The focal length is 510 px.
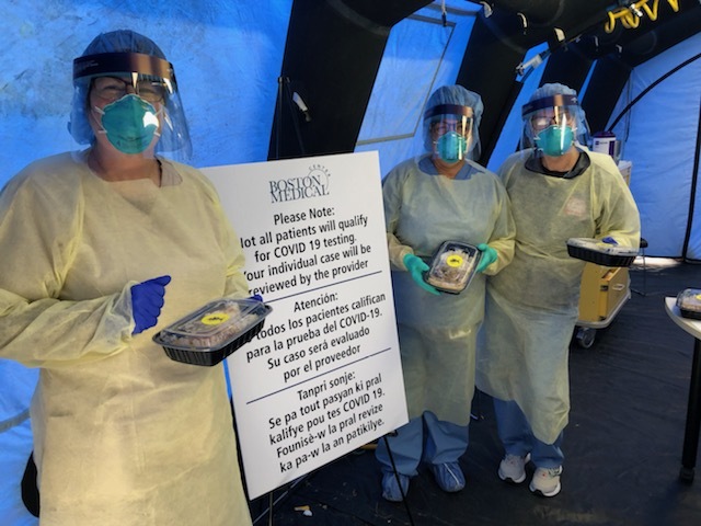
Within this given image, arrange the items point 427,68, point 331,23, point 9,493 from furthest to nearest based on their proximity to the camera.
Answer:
1. point 427,68
2. point 331,23
3. point 9,493

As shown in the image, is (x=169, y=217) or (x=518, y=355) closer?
(x=169, y=217)

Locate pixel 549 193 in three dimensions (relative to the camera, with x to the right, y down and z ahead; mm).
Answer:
(716, -250, 1833)

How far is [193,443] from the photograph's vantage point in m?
1.08

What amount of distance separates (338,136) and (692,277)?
4227 mm

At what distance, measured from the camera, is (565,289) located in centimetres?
188

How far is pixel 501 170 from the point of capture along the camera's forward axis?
2035 millimetres

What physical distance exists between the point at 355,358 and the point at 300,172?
2.13 feet

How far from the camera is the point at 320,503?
209 cm

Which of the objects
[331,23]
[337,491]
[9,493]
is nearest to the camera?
[9,493]

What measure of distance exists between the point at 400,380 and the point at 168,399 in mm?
977

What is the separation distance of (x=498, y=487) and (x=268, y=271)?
1415 millimetres

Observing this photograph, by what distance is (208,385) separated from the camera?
113 centimetres

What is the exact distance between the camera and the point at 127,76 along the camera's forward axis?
988mm

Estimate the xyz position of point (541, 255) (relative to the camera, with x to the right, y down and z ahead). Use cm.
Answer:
(70, -3, 187)

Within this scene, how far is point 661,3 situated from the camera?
3.93 metres

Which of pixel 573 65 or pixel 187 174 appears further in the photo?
pixel 573 65

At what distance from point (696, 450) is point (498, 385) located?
0.86 m

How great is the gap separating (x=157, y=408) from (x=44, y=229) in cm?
40

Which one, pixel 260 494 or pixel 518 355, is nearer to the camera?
pixel 260 494

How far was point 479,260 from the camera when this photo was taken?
66.9 inches

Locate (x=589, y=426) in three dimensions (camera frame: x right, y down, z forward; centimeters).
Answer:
(121, 83, 257)

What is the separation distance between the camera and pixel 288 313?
1.58m
